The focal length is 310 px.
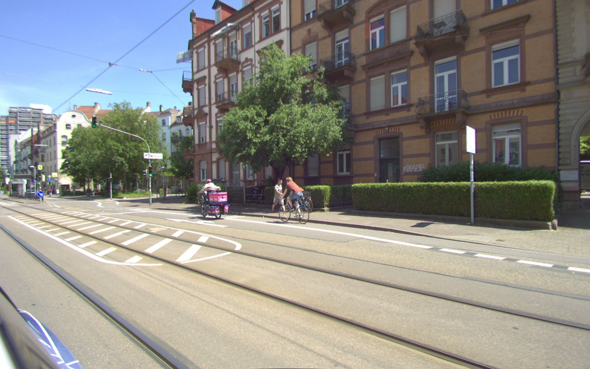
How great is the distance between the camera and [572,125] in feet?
40.4

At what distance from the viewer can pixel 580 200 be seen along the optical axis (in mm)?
12162

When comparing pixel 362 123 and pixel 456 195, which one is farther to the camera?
pixel 362 123

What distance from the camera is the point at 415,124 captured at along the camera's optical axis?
1663 cm

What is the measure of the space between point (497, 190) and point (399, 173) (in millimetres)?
8196

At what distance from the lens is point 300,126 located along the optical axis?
14.9m

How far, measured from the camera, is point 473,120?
14793 millimetres

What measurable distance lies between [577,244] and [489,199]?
10.2 feet

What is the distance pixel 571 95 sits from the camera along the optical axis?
1233 centimetres

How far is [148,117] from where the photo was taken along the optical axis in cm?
4395

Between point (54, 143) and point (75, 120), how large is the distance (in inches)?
301

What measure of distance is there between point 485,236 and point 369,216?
453 centimetres

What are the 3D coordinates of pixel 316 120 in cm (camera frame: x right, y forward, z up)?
(134, 1561, 314)

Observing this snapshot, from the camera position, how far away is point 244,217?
13.4 meters

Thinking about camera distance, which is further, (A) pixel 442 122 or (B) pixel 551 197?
(A) pixel 442 122

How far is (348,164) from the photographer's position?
66.5 feet

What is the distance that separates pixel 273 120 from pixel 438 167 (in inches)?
328

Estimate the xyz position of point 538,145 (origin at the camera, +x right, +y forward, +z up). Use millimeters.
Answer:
(10665, 13160, 1586)

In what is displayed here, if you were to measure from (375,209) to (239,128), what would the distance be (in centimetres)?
862

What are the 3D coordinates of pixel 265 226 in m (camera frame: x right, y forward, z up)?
(-0.84, 10.25, -1.39)

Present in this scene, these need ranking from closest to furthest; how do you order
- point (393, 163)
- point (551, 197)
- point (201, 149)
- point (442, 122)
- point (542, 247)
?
point (542, 247)
point (551, 197)
point (442, 122)
point (393, 163)
point (201, 149)

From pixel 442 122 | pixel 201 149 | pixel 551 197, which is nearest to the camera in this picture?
pixel 551 197

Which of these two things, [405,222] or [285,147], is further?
[285,147]
